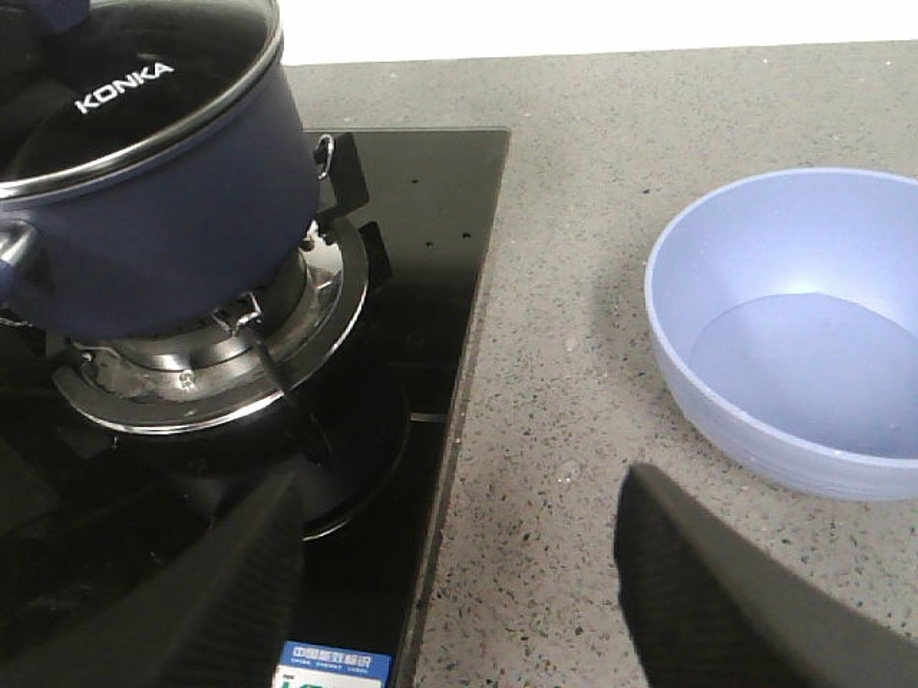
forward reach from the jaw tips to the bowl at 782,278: 22.8 centimeters
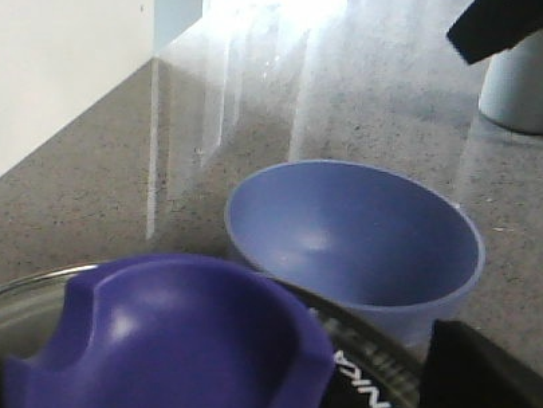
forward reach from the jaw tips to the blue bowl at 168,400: 0.8 centimeters
